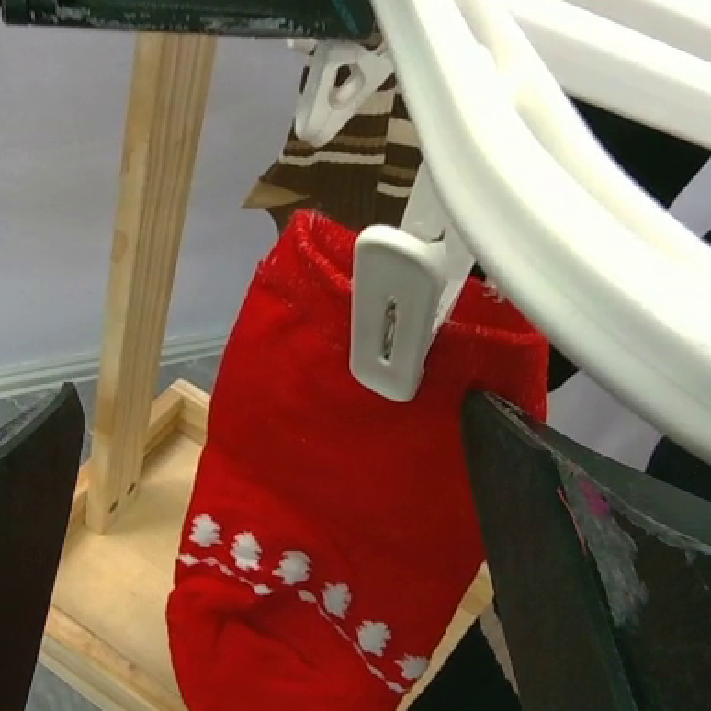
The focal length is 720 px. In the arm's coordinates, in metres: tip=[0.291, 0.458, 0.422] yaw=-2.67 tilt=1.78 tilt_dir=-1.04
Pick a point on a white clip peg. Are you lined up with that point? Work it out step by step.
White clip peg: pixel (397, 311)
Going straight down, the gripper lands at: (272, 412)
Error right in the image ≈ 0.015 m
Error up in the image ≈ -0.003 m
Image right, in the arm's axes = (cos(yaw), sin(yaw)) = (cos(-2.67), sin(-2.67)) = (-0.891, -0.454)
Image up, in the arm's axes = (-sin(yaw), cos(yaw)) = (0.454, -0.891)
Move = error right × image right + error up × image up = 0.015 × (-0.891, -0.454) + (-0.003) × (0.454, -0.891) = (-0.015, -0.004) m
Goal = tip + move = (0.291, 0.458) + (-0.015, -0.004) = (0.276, 0.454) m
Distance to move = √((-0.015)² + (-0.004)²) = 0.016 m
Lined up (within 0.02 m)? 0.016 < 0.02, so yes
